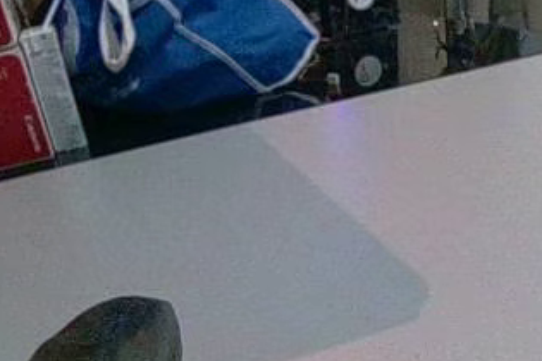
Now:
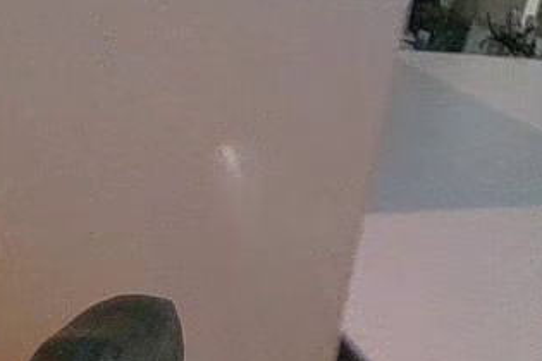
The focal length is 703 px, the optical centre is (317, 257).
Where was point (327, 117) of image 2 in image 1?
out of view
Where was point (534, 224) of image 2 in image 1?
out of view
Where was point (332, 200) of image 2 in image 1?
out of view
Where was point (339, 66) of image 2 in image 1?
out of view
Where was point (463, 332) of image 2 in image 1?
out of view
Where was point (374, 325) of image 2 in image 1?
out of view
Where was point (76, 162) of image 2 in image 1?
out of view
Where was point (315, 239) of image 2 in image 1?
out of view
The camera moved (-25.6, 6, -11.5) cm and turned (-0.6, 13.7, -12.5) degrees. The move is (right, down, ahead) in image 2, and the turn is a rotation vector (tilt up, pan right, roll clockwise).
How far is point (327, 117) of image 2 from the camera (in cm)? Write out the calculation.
Same point in image 1: out of view, so can't triangulate
Estimated depth ≈ 12.6 cm
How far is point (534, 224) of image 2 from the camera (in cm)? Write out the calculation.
Same point in image 1: out of view, so can't triangulate
Estimated depth ≈ 38.4 cm
